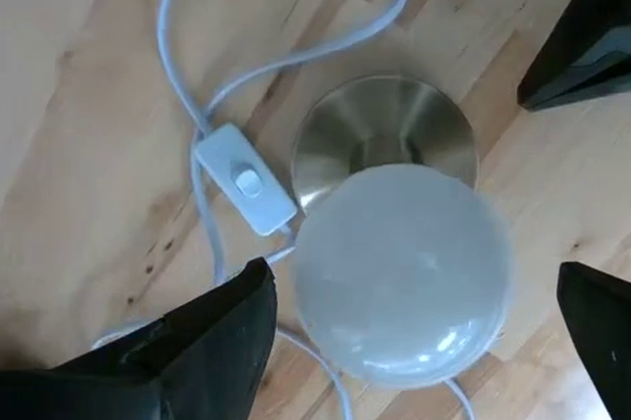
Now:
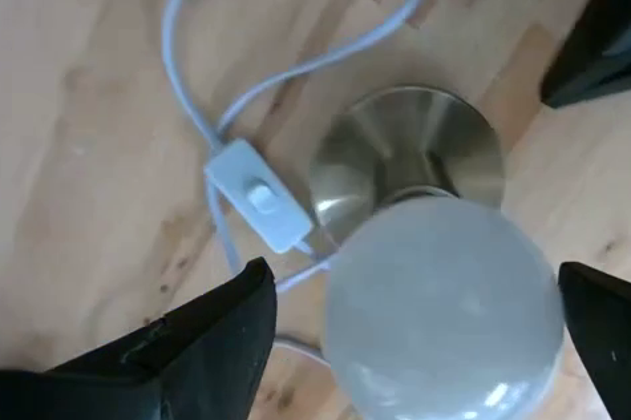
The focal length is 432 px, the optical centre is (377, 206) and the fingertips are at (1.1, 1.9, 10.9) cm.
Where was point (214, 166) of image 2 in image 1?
[202, 149]
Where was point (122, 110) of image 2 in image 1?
[115, 92]
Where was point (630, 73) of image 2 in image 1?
[599, 82]
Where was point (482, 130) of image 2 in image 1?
[460, 125]
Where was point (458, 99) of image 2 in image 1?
[440, 92]
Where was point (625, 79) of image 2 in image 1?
[594, 86]
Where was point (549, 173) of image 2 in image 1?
[523, 173]
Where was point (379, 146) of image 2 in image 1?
[360, 131]
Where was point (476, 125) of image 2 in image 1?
[454, 119]
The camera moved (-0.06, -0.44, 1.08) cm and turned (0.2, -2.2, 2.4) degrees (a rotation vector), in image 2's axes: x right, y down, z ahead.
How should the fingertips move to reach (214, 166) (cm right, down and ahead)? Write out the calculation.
Same point in image 1: (202, 149)
Lens distortion: small
Without the rotation = (202, 149) rotated by (-0.2, 2.2, -2.4) degrees = (219, 158)
Parallax in y = 158 - 166 = -8 px, too small to triangulate
Estimated depth ~ 21.1 cm
Right of the camera = (x - centre x) * depth / focal length = (214 - 377) * 21.1 / 432 = -8.0 cm
Down from the camera = (y - centre y) * depth / focal length = (166 - 206) * 21.1 / 432 = -2.0 cm
Offset = (right, down, depth) - fingertips = (-8.0, -2.0, 21.1) - (1.1, 1.9, 10.9) = (-9.1, -3.9, 10.2) cm
Would closing now pinch that exact spot? no
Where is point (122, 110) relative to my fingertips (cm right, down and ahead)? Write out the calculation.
Same point in image 1: (115, 92)
Lens distortion: small, but the parallax is too slight for a reliable depth
Estimated depth ~ 22.5 cm
Right of the camera = (x - centre x) * depth / focal length = (122 - 377) * 22.5 / 432 = -13.3 cm
Down from the camera = (y - centre y) * depth / focal length = (110 - 206) * 22.5 / 432 = -5.0 cm
Offset = (right, down, depth) - fingertips = (-13.3, -5.0, 22.5) - (1.1, 1.9, 10.9) = (-14.4, -6.9, 11.6) cm
Would closing now pinch that exact spot? no
